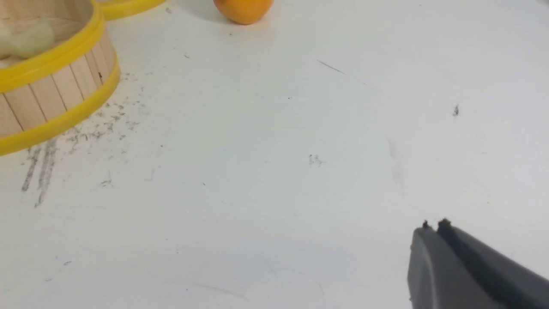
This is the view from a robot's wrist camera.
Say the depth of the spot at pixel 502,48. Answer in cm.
46.7 cm

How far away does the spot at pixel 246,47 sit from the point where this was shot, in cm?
46.6 cm

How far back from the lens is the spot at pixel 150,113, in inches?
14.4 in

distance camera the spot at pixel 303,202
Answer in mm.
286 mm

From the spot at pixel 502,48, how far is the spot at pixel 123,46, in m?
0.452 m

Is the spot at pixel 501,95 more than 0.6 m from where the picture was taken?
no

